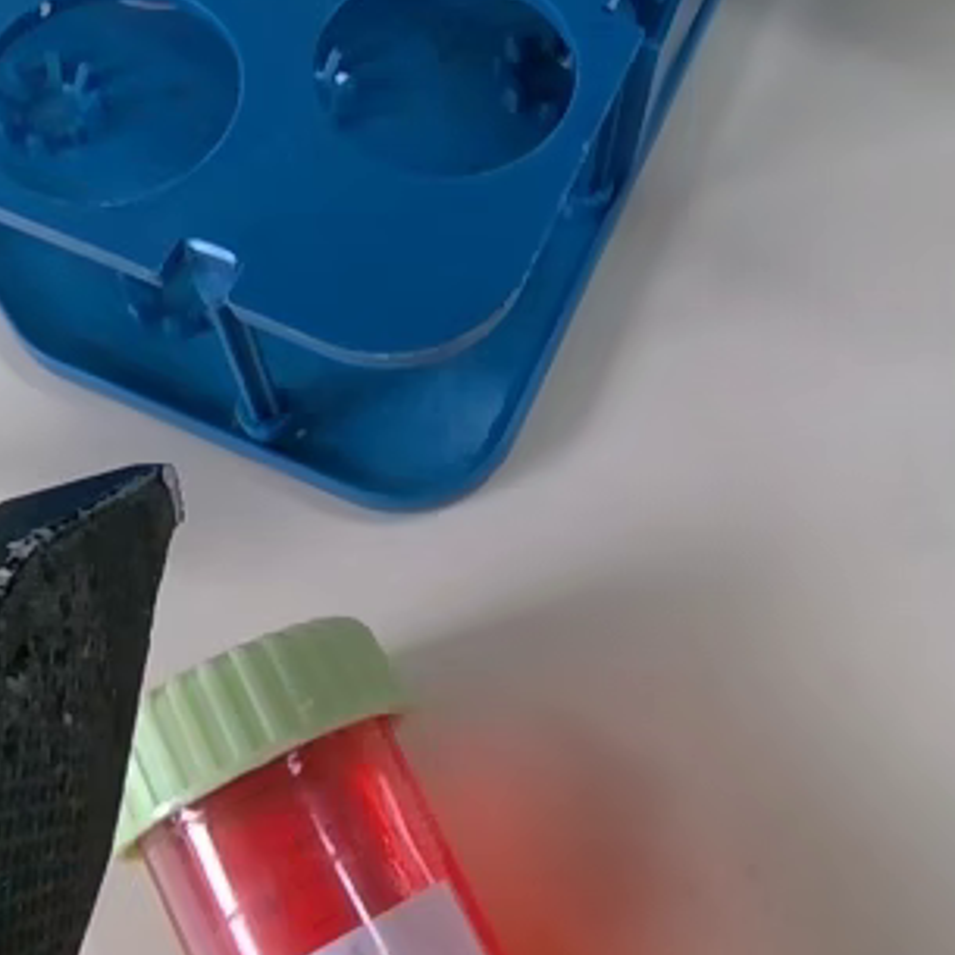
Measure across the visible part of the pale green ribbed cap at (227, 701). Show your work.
True span ≈ 1.3 cm
Edge pixels: (207, 660), (258, 764)
Apparent span = sqrt((258 - 207)^2 + (764 - 660)^2) = 116 px
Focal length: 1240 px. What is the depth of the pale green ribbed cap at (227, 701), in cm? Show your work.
Distance = focal length * true span / apparent span = 1240 * 1.3 / 116 = 13.9 cm
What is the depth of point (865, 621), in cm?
16.3
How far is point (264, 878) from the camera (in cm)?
12.8
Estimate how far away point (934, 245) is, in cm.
18.6
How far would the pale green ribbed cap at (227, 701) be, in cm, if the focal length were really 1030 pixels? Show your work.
Distance = focal length * true span / apparent span = 1030 * 1.3 / 116 = 11.5 cm
